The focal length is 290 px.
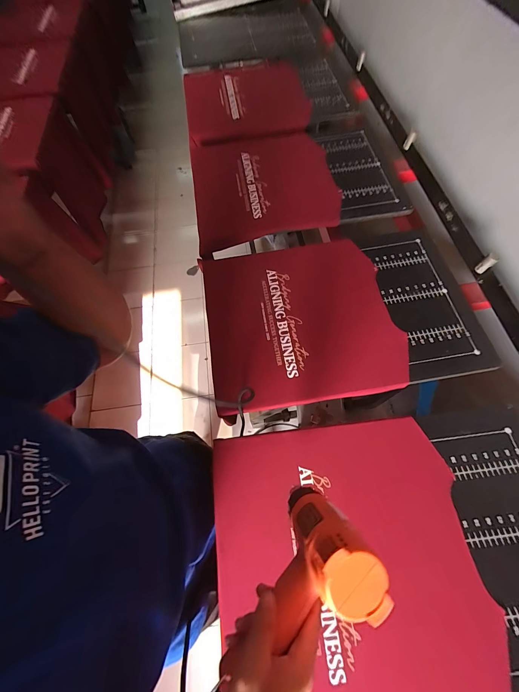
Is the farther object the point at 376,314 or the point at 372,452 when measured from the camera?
the point at 376,314

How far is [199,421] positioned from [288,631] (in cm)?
131.0

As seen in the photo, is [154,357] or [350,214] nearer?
[350,214]

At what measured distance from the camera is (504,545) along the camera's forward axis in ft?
1.56

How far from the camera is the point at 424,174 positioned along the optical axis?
92.8 cm

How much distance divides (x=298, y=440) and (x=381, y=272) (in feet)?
1.52

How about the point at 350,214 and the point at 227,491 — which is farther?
the point at 350,214

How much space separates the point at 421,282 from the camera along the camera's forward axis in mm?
696

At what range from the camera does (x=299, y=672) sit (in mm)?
246

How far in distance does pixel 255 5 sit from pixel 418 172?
1523 millimetres

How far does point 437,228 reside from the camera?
0.79 metres

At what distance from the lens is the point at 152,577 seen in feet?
1.02

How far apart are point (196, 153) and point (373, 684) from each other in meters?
1.38

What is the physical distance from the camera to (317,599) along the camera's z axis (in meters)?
0.29

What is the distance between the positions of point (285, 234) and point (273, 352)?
143.8 cm

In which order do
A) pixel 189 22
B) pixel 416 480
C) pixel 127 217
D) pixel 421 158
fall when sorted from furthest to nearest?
1. pixel 127 217
2. pixel 189 22
3. pixel 421 158
4. pixel 416 480

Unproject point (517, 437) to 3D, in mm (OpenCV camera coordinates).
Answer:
(489, 174, 542)

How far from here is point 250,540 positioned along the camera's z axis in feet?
1.64

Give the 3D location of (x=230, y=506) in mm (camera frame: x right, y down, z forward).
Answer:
(-54, 296, 527)

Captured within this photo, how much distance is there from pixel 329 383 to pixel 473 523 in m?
0.33

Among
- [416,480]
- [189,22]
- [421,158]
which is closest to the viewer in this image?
[416,480]

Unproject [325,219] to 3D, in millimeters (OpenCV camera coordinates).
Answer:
(191, -369, 830)

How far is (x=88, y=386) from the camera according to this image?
5.131ft
